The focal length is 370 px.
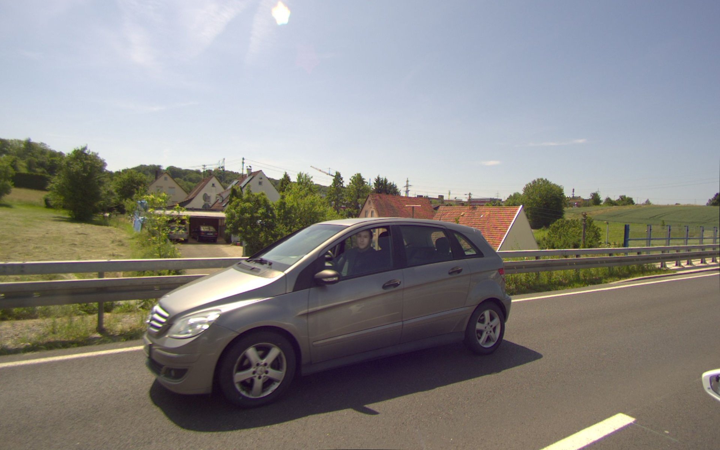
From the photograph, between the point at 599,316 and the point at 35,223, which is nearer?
the point at 599,316

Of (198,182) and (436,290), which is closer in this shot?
(436,290)

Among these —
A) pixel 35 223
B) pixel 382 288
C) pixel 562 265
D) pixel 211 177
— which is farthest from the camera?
pixel 211 177

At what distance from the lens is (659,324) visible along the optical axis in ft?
19.2

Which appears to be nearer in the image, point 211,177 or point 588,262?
point 588,262

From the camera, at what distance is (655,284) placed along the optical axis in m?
10.1

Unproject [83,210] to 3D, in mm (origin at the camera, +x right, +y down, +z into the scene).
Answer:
(-31257, -1854, 41262)

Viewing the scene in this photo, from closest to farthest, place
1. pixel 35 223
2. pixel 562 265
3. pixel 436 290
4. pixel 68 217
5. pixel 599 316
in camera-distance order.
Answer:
pixel 436 290 → pixel 599 316 → pixel 562 265 → pixel 35 223 → pixel 68 217

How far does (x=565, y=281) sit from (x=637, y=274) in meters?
3.61

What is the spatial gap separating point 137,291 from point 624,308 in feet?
27.4

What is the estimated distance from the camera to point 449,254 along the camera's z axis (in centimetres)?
474

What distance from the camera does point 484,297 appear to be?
175 inches

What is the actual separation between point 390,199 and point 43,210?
172 feet

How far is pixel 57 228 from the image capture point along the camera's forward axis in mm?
29572

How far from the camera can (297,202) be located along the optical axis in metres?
25.2

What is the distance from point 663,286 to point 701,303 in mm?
2340

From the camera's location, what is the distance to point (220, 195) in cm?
4868

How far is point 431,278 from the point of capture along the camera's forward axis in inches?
161

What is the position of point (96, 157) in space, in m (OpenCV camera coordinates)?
(-30.82, -7.81, 42.67)

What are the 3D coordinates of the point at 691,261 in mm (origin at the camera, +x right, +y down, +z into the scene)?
(13943, 1385, 15669)

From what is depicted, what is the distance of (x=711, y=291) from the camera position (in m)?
9.08

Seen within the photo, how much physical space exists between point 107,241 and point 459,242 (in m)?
27.1

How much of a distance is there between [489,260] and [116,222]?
4491 cm
